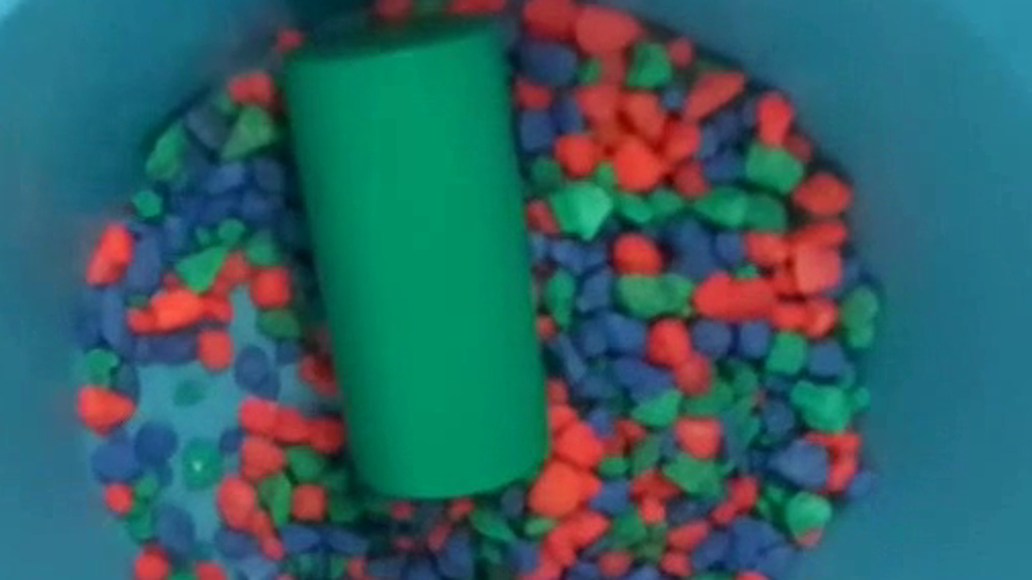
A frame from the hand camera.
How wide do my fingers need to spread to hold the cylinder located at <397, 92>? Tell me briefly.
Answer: The cylinder located at <397, 92>: about 28 millimetres.
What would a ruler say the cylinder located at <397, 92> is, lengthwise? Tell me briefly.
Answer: 62 millimetres or so.
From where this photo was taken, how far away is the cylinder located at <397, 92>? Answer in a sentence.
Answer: The cylinder located at <397, 92> sits about 188 millimetres away.
